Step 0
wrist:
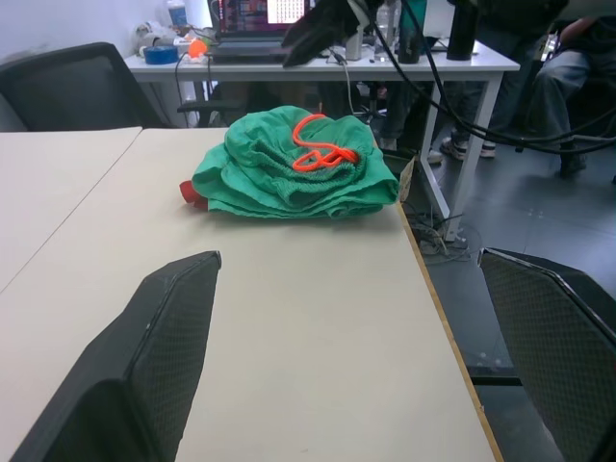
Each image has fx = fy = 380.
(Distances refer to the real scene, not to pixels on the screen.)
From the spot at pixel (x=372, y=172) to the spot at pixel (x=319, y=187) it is 6 centimeters.
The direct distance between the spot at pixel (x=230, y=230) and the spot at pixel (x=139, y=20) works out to 137 centimeters.
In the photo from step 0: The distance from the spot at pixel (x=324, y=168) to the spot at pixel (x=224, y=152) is 14 centimeters.
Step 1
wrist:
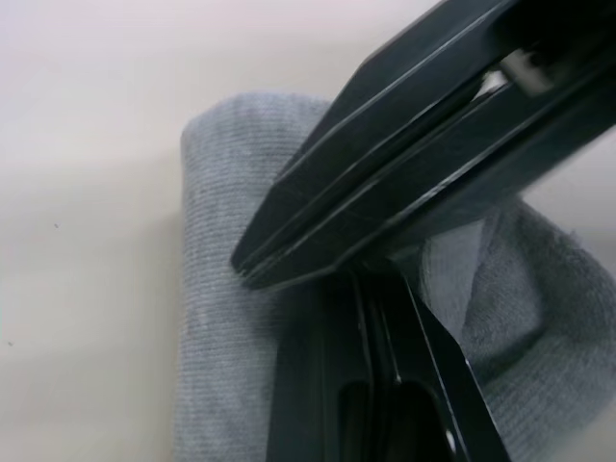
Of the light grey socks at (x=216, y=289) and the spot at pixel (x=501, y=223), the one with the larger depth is the spot at pixel (x=501, y=223).
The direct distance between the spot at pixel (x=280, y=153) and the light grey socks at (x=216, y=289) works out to 3 centimeters.
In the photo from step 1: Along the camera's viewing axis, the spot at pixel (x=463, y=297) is 9 centimeters out.
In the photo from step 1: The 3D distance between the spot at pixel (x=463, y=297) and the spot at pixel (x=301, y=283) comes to 4 centimeters.
